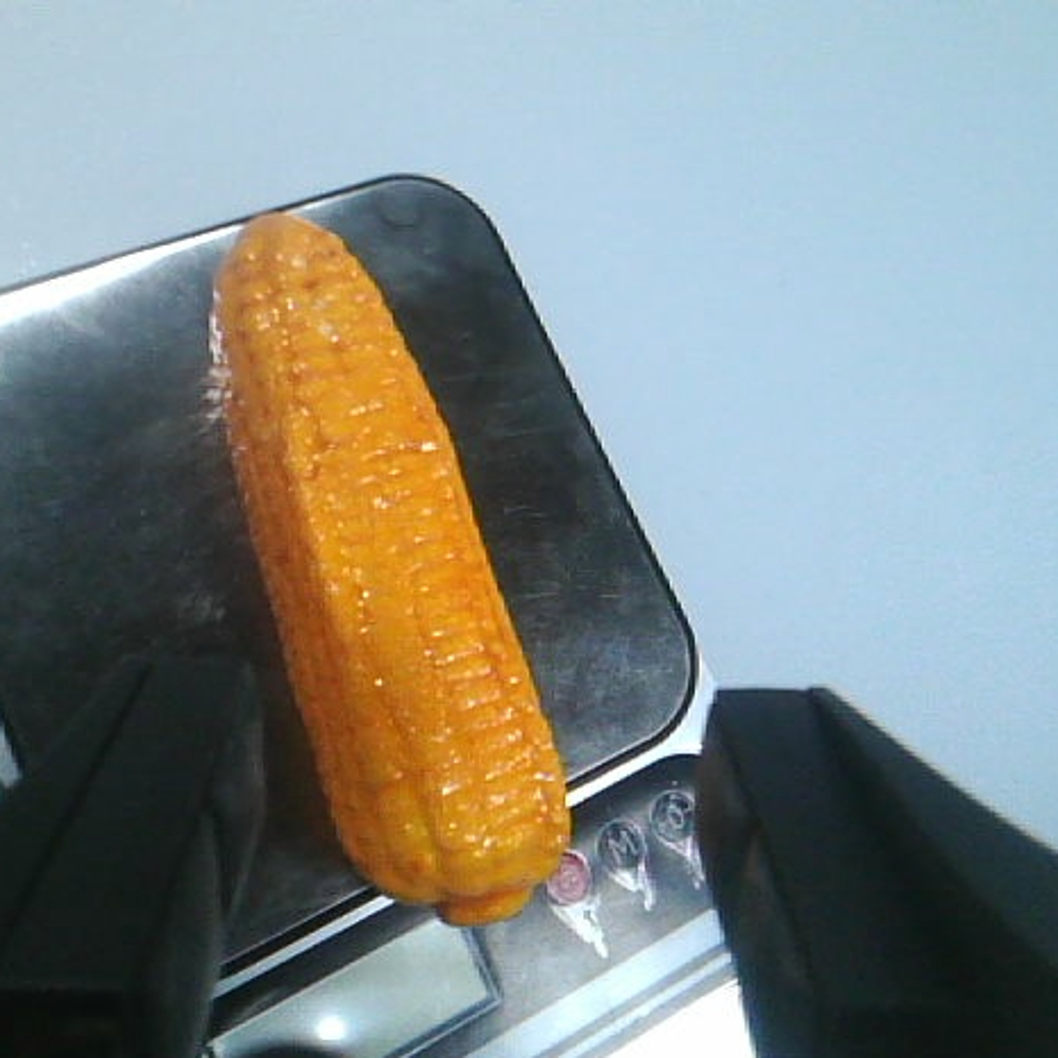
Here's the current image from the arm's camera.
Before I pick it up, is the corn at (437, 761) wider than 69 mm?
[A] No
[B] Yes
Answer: [A] No
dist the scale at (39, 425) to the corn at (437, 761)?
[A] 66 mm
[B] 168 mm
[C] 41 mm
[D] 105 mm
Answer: [D] 105 mm
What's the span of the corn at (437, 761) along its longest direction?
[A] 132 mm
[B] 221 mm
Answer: [A] 132 mm
